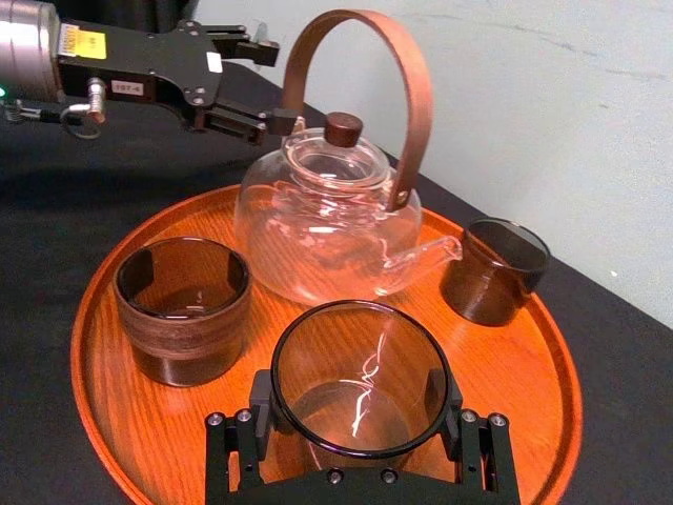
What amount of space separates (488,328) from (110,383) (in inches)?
10.23

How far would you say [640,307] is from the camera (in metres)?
0.394

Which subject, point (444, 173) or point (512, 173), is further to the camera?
point (444, 173)

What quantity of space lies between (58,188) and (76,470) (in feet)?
0.901

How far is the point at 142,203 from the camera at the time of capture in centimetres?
37.8

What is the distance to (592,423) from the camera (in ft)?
0.891

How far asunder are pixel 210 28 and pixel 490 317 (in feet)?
1.028

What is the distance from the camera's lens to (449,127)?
1.634ft

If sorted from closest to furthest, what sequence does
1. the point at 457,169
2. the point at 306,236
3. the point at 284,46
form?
the point at 306,236 → the point at 457,169 → the point at 284,46

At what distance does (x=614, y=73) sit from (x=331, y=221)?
0.962 ft

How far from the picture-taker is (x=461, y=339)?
0.307 metres

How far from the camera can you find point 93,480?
194mm

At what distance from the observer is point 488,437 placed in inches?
5.91

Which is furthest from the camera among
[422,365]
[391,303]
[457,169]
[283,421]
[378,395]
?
[457,169]

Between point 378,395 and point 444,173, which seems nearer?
point 378,395

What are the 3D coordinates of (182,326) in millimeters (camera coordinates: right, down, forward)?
(-75, 33, 199)

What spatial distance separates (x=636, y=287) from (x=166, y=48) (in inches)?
17.76

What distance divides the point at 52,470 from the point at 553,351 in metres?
0.316

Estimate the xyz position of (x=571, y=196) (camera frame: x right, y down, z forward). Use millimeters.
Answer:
(233, -63, 413)

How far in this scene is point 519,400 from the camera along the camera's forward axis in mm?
271

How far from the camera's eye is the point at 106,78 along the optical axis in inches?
10.33

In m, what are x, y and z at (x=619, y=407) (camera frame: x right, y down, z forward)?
(0.196, 0.104, 0.286)

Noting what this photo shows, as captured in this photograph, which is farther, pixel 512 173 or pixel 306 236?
pixel 512 173
